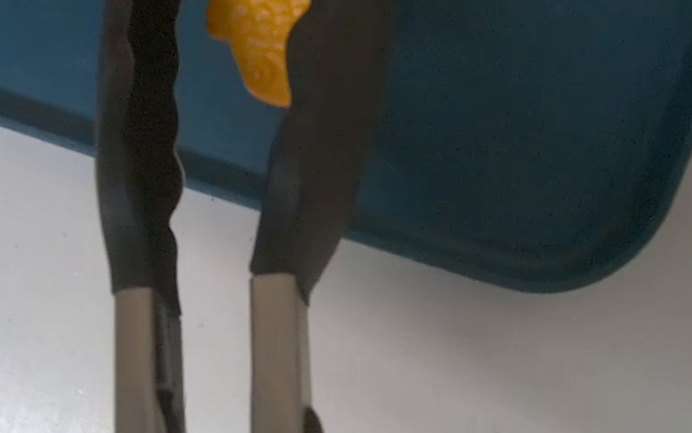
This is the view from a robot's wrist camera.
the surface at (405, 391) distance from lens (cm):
19
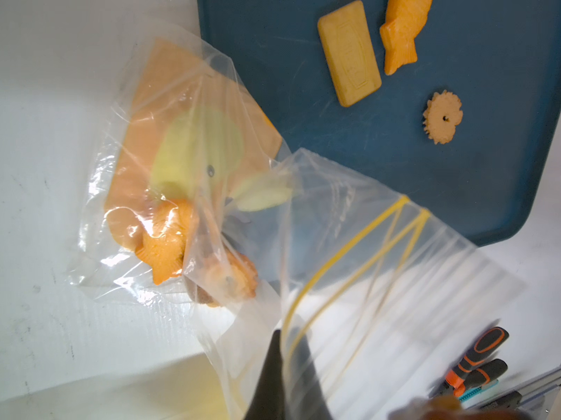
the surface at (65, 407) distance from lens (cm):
19
